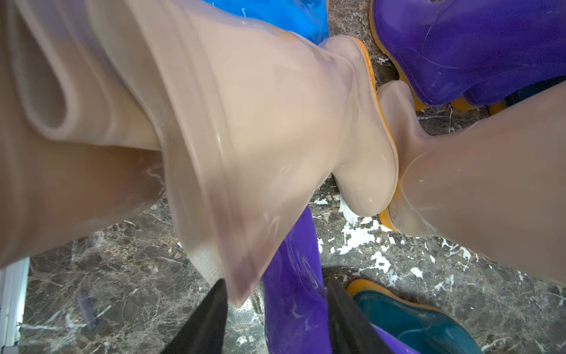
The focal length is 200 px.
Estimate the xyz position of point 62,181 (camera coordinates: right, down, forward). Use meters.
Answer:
(-0.075, 0.001, 0.069)

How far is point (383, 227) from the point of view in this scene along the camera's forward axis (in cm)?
34.7

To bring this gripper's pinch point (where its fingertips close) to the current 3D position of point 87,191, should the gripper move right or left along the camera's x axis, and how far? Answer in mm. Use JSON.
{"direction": "left", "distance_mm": 77}

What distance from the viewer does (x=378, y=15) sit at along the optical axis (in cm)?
36.0

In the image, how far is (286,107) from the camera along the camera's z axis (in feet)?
0.356

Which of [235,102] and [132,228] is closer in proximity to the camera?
[235,102]

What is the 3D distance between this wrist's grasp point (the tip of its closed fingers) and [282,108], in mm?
86

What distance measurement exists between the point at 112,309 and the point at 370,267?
39.6 cm

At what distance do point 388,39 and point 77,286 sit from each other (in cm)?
61.6

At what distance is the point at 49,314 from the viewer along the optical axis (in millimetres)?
267

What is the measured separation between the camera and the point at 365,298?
0.280m

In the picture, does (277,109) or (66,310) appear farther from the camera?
(66,310)

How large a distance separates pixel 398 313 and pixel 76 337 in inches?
17.25

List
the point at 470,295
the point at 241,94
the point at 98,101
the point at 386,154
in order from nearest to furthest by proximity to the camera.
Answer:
the point at 98,101 < the point at 241,94 < the point at 386,154 < the point at 470,295

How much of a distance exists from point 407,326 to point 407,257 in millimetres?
122

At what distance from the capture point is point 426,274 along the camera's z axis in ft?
1.145

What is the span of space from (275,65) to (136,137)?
7.2cm

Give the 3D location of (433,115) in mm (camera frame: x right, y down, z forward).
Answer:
(308, -113, 387)

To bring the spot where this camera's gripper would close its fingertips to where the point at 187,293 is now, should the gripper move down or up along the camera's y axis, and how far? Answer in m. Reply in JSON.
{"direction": "down", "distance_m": 0.111}

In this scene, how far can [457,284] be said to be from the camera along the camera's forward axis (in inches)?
13.97

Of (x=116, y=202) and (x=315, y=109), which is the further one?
(x=315, y=109)

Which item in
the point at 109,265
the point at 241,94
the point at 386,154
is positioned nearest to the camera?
the point at 241,94

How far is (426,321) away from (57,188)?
39.9 centimetres

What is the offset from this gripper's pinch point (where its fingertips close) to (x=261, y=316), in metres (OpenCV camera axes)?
(-0.022, 0.149, 0.206)

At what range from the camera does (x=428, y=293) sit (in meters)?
0.346

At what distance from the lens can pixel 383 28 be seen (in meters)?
0.359

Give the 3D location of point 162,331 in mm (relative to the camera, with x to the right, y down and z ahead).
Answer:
(-163, 208, 282)
